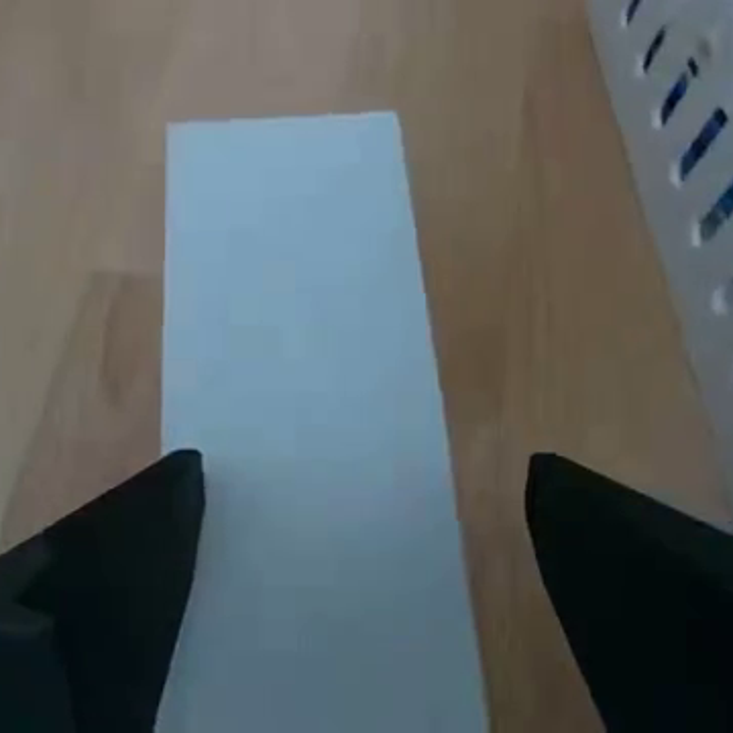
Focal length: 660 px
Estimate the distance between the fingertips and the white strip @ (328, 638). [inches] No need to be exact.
1 in
